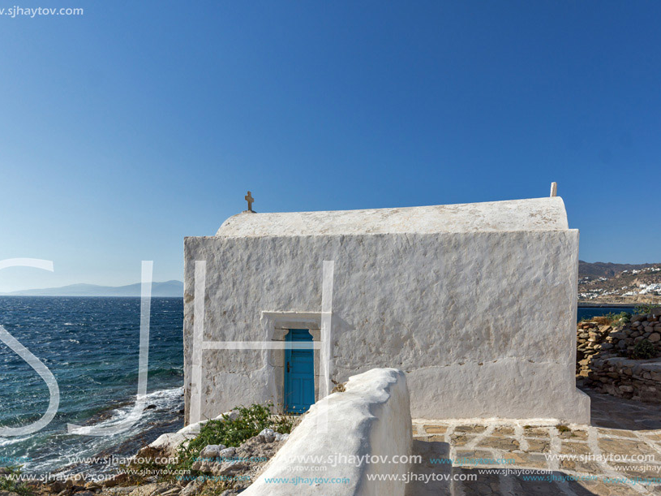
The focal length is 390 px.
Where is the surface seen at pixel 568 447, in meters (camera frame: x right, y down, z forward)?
(2.63, 2.21, 4.27)

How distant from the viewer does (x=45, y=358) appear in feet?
86.8

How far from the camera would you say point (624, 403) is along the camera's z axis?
20.8 feet

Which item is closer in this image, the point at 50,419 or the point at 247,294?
the point at 247,294

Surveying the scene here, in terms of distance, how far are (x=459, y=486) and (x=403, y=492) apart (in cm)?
122

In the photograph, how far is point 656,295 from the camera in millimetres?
36254

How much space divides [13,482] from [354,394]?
152 inches

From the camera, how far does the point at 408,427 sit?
11.2 feet

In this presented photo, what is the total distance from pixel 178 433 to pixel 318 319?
94.0 inches

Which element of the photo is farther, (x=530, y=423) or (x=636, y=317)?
(x=636, y=317)

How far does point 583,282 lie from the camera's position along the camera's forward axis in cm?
5155

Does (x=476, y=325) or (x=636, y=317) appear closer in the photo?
(x=476, y=325)

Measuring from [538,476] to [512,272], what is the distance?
2519 millimetres

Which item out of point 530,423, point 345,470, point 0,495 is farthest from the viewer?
point 530,423

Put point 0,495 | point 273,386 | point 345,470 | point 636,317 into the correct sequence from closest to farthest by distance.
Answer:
1. point 345,470
2. point 0,495
3. point 273,386
4. point 636,317

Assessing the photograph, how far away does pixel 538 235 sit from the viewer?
17.1 feet

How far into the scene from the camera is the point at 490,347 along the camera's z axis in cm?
531

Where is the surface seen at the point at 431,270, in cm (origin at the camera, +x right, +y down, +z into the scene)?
(146, 33, 557)

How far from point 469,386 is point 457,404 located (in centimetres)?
29

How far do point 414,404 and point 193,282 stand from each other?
3981mm

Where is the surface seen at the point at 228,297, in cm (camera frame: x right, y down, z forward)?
(-165, 81, 636)

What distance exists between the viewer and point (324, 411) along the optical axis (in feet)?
7.47

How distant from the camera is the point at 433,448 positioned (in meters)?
3.48
